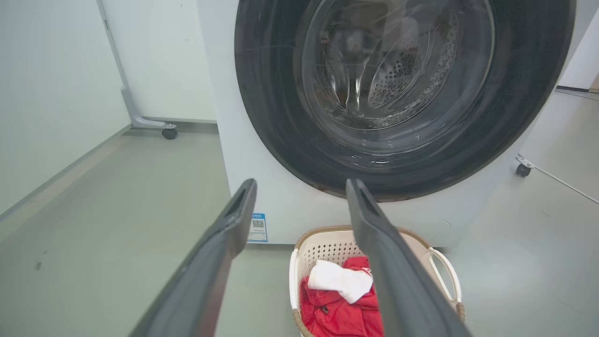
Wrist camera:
- What's the length of the vector from the surface at (x=276, y=315) to the surface at (x=308, y=21)? A rough figure will do. Spell it out.
- fifty-seven centimetres
- What distance separates the surface at (x=516, y=204) from the camera? A rough figure will do. Spell it out.
- eighty-four centimetres
- Give the depth of the surface at (x=457, y=158) relative to the camera. A rough figure will do. Spell it out.
- forty-two centimetres
